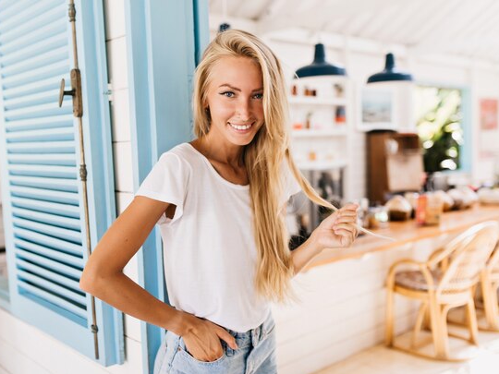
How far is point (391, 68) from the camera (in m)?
4.26
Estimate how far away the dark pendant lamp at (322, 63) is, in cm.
375.6
